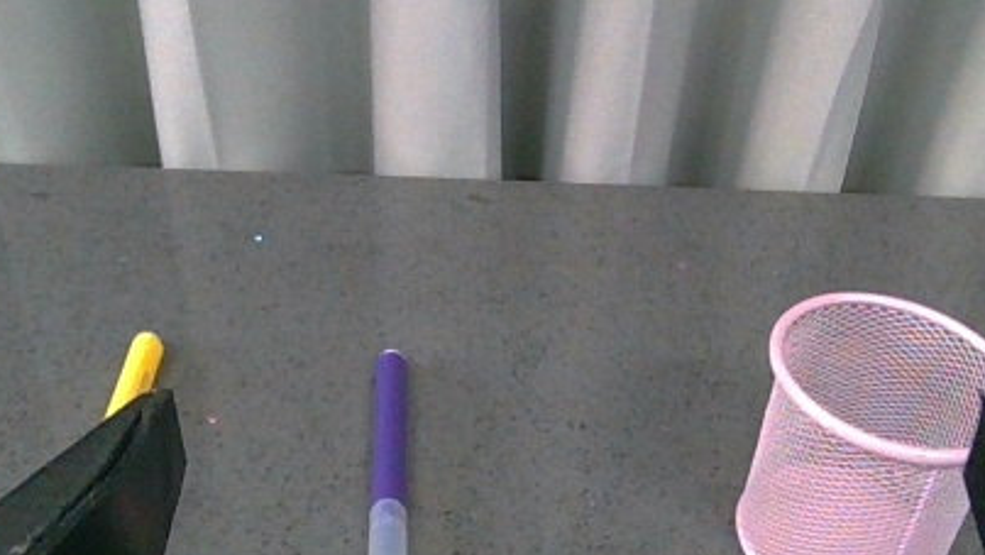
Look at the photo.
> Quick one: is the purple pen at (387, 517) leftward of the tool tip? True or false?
true
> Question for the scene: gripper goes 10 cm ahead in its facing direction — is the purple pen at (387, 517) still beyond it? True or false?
true
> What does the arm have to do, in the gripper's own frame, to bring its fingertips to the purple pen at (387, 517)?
left: 4.5 cm; down: 23.1 cm; forward: 20.7 cm
